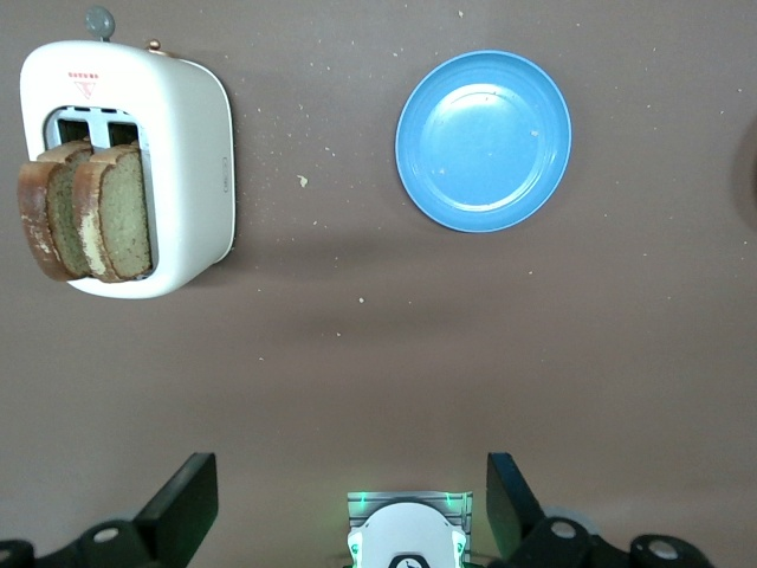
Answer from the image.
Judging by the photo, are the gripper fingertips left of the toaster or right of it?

right

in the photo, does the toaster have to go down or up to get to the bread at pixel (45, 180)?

down

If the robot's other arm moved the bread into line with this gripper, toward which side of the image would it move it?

right

